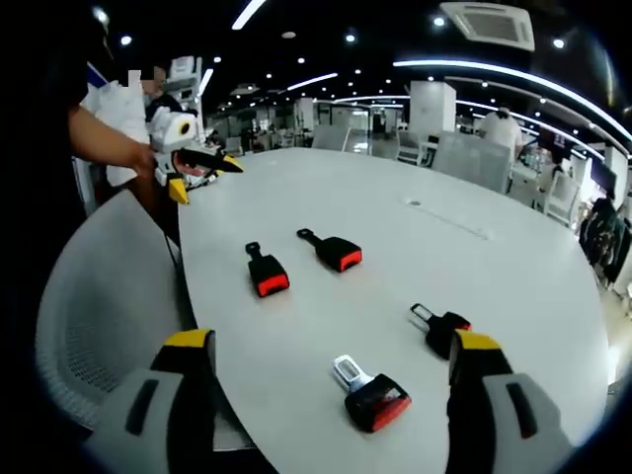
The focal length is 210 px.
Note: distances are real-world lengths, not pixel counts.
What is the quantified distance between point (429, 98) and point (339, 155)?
443.8 centimetres

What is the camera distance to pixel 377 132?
5467mm

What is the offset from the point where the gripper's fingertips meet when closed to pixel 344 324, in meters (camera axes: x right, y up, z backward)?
(0.022, -0.041, -0.121)

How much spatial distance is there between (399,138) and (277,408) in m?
3.501

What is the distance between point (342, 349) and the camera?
0.711ft

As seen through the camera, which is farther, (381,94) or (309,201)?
(381,94)

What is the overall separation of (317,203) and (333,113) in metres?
6.456

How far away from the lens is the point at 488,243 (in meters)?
0.391

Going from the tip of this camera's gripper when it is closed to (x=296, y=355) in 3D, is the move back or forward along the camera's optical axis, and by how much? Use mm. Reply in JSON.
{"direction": "forward", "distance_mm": 84}

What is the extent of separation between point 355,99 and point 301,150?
567.0 centimetres

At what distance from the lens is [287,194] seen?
0.660 m

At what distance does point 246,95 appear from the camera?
5.065 m

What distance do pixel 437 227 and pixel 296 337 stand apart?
41.1 centimetres

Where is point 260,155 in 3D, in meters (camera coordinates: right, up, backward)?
(-0.513, 0.702, -1.537)

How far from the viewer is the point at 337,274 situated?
0.329 metres

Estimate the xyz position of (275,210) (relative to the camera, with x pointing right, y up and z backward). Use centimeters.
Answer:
(-13.1, 8.5, -54.8)

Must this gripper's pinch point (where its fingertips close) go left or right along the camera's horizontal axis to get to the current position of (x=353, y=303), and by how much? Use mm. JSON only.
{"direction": "right", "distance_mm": 36}

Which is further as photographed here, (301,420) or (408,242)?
(408,242)

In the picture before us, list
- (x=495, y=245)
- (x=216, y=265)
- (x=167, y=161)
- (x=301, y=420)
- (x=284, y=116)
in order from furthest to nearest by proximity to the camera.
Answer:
(x=284, y=116), (x=495, y=245), (x=216, y=265), (x=167, y=161), (x=301, y=420)

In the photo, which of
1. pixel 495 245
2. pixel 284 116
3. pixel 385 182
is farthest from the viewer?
pixel 284 116

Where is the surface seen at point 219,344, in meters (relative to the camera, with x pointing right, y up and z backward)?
(-0.130, -0.127, -0.216)

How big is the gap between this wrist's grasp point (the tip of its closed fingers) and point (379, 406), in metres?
0.090

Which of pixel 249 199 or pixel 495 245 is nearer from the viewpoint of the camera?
pixel 495 245

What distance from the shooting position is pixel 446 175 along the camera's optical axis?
96.7 cm

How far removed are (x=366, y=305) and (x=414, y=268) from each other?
0.121 meters

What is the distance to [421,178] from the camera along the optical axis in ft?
2.814

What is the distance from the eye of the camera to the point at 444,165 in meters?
0.985
